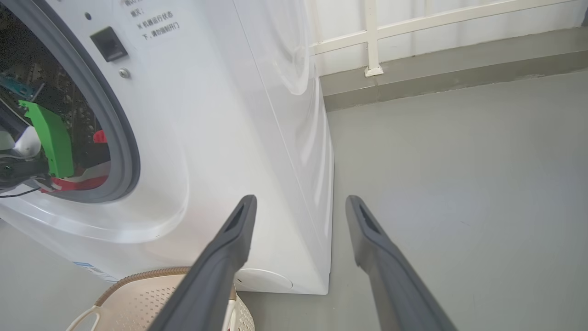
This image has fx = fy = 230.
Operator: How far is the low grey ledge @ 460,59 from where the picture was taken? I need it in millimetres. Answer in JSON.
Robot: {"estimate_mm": 778}
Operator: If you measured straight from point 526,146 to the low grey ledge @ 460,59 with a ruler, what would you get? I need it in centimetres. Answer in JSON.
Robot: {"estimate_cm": 41.4}
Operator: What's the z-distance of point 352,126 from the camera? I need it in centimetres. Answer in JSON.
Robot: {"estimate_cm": 79.7}
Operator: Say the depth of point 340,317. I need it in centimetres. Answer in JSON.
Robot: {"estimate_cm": 36.4}
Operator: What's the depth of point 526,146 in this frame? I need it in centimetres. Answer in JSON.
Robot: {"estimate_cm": 52.8}
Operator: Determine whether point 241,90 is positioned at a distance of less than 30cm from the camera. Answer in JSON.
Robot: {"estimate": true}
